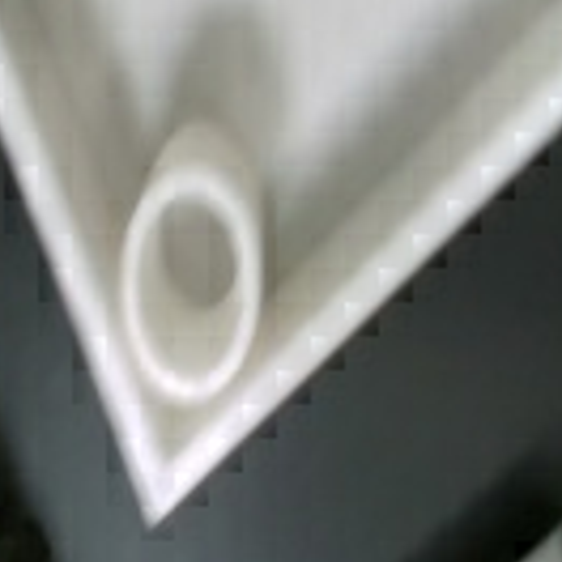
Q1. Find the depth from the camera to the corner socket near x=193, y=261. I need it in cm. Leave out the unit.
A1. 18.5

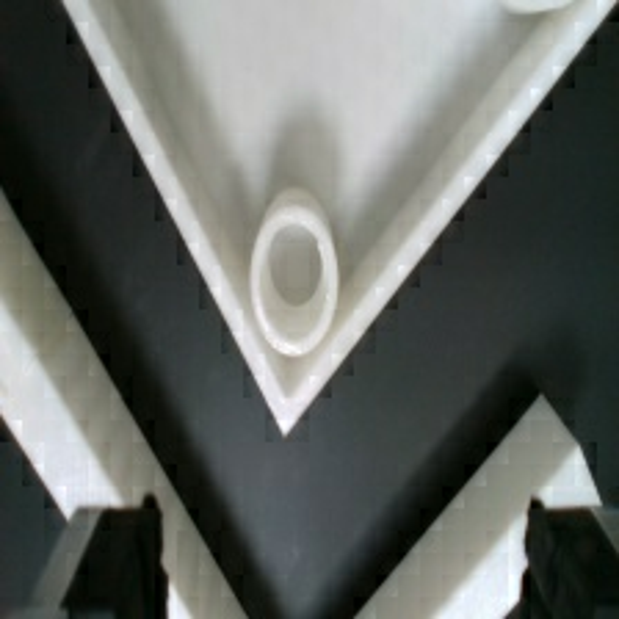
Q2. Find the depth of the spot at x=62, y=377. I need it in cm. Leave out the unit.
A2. 17.1

